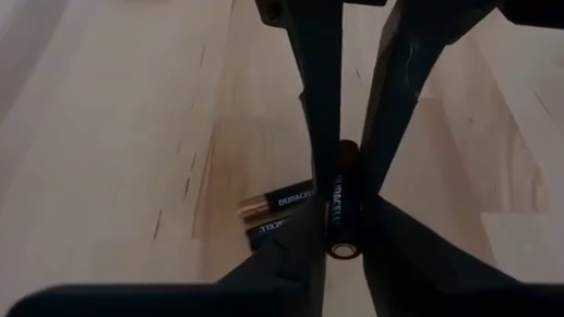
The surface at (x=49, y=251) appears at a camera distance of 16.0 cm.
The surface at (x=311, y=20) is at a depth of 9.9 cm.
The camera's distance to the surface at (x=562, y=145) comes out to 20.2 cm.
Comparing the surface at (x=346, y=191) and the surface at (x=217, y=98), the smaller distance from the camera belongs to the surface at (x=346, y=191).
